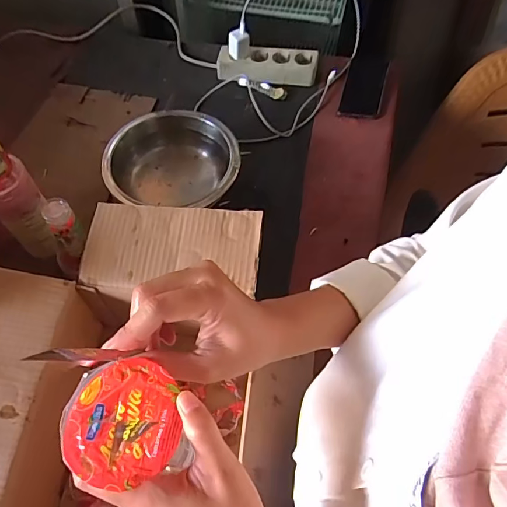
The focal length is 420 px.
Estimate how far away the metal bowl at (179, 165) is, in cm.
73.6
